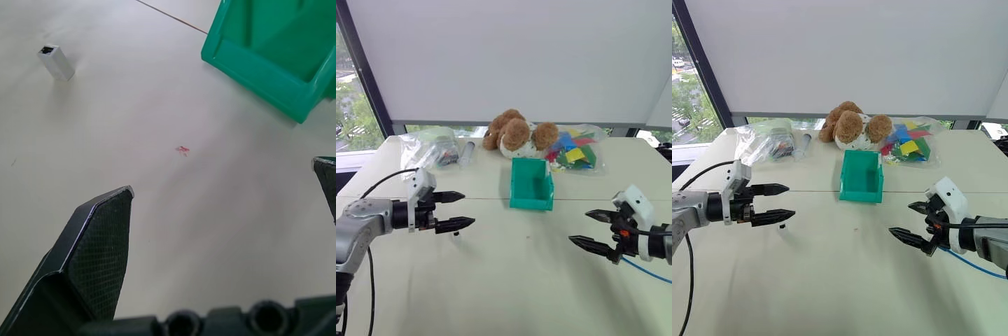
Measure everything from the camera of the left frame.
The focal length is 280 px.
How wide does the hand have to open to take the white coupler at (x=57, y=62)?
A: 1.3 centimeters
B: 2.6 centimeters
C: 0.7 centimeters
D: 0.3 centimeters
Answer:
B: 2.6 centimeters
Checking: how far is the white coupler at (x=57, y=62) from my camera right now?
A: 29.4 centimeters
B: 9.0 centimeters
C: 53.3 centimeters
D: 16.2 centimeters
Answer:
A: 29.4 centimeters
